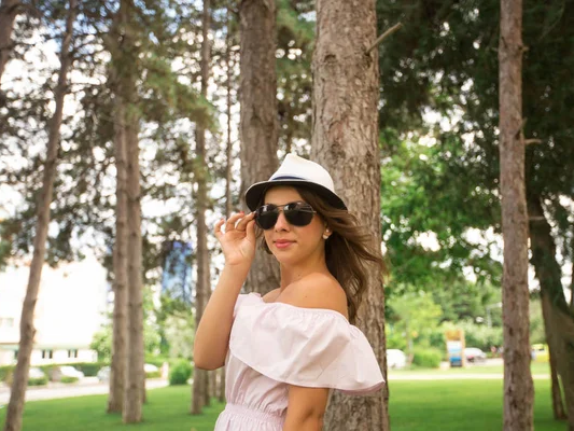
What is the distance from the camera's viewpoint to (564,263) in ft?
44.4

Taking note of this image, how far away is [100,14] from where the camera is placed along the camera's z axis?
13031 millimetres

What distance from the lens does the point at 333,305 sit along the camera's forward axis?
2.42m

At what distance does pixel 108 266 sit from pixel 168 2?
11.0 m

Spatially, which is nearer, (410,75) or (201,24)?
(410,75)

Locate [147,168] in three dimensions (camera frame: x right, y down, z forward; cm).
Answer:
(-410, -137, 1979)

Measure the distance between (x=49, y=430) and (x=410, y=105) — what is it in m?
10.4

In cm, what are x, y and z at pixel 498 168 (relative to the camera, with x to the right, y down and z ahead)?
(405, -90, 1286)

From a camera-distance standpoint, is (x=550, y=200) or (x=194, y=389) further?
(x=194, y=389)

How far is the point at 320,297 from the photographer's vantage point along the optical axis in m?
2.40

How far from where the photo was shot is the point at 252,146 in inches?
317

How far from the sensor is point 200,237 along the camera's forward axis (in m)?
17.8

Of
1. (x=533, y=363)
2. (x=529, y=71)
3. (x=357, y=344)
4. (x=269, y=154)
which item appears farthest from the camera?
(x=533, y=363)

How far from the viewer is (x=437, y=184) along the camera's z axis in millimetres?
15724

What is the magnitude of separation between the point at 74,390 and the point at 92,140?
20.0 m

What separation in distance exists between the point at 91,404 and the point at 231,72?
12014 mm

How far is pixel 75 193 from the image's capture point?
1891cm

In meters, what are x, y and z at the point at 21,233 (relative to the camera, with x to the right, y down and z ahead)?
(-7.42, 0.50, 18.92)

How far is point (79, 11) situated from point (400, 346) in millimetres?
53847

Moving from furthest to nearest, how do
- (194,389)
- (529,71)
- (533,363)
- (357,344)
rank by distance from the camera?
(533,363), (194,389), (529,71), (357,344)

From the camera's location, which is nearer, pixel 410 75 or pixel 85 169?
pixel 410 75

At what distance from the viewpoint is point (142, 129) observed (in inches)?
737

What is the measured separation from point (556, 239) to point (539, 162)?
2102 mm
